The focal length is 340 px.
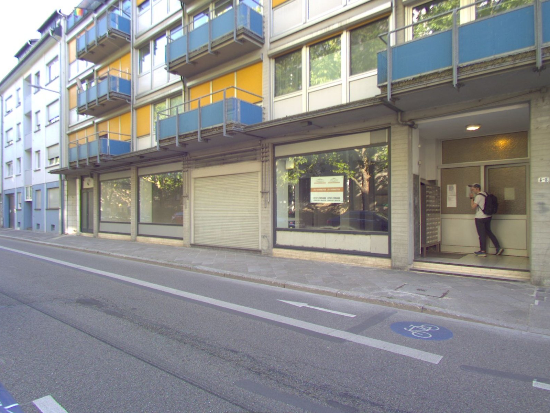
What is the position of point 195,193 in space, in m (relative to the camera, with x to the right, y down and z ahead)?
(-3.03, -0.48, 12.79)

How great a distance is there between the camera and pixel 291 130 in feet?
31.7

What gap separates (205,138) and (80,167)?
9235mm

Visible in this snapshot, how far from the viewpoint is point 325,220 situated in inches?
810

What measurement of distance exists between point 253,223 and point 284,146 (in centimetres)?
256

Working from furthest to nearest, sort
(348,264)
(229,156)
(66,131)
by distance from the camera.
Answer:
1. (66,131)
2. (229,156)
3. (348,264)

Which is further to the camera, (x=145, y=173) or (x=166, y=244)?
(x=145, y=173)

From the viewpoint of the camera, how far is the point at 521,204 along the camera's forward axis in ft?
28.9

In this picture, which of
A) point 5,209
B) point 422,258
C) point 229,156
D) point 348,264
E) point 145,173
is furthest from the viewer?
point 5,209

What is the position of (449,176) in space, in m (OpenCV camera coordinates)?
(4.79, -0.81, 9.72)

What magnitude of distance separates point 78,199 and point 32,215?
8.63m

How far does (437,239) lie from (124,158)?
1195cm

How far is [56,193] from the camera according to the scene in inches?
855

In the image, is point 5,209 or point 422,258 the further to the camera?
point 5,209

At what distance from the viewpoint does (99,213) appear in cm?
1777

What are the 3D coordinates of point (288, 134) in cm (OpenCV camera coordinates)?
(37, -202, 1000)

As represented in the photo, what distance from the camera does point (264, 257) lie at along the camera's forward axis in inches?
409

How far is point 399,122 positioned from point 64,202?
20.3m

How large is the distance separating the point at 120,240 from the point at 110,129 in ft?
18.2

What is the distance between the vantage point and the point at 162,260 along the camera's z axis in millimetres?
10447

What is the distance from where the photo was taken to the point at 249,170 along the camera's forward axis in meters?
11.1

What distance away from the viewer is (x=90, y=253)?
13.0 m

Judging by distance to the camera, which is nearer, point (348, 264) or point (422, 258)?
point (422, 258)
